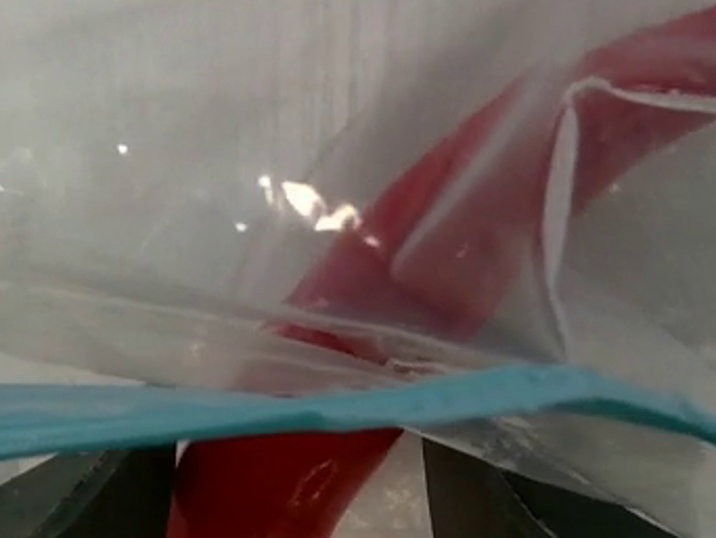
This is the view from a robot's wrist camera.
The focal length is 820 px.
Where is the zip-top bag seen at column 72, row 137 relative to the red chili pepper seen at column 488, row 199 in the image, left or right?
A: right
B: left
B
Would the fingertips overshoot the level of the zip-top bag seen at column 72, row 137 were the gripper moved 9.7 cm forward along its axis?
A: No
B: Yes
B
